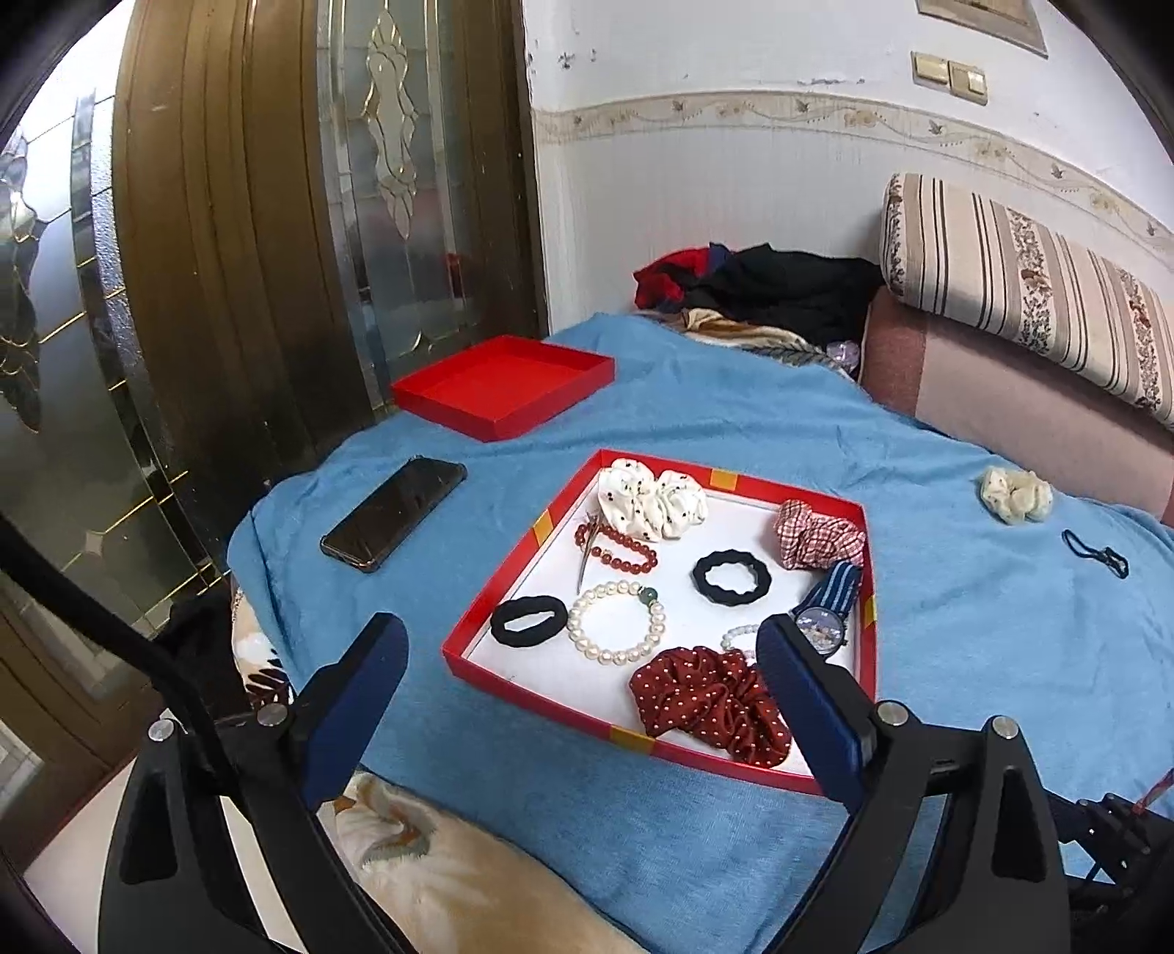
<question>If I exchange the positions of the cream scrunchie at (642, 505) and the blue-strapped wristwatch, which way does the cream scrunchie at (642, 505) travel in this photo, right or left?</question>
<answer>Right</answer>
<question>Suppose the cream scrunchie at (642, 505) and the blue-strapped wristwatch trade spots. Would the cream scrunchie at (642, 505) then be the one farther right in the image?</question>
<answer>Yes</answer>
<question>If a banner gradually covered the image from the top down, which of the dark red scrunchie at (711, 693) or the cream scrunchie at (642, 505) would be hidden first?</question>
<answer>The cream scrunchie</answer>
